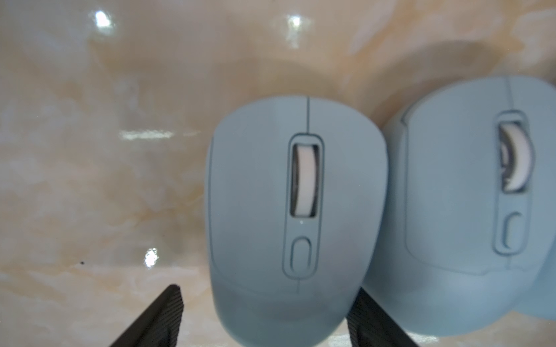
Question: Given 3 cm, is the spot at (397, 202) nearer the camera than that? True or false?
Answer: False

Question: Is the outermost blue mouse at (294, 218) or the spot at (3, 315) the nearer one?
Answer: The outermost blue mouse at (294, 218) is closer.

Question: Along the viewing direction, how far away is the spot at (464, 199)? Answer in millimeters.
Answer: I'd estimate 69 mm.

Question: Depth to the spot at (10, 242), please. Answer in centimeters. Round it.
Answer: It's 9 cm away.

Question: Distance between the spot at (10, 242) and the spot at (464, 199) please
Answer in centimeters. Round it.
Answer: 17 cm or so.

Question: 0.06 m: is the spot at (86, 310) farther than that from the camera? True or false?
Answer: True

